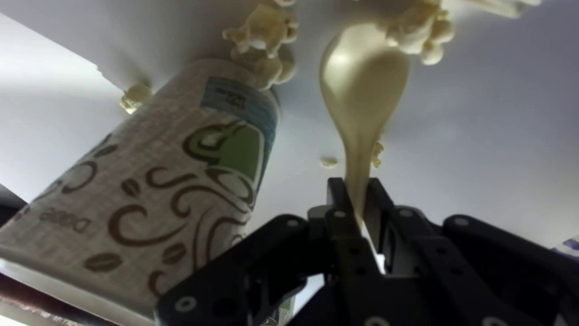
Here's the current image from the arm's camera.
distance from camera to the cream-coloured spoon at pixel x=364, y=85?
Approximately 13.7cm

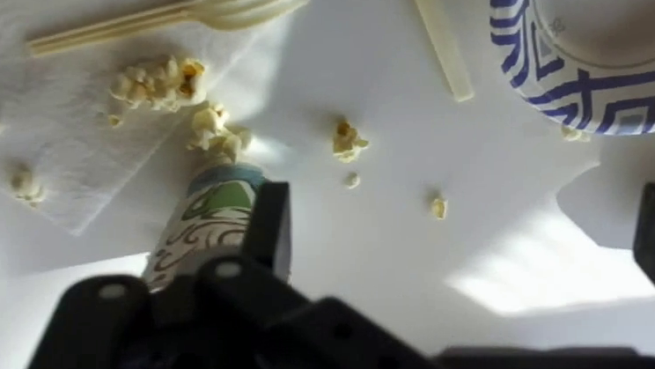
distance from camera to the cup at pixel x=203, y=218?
Approximately 32.3cm

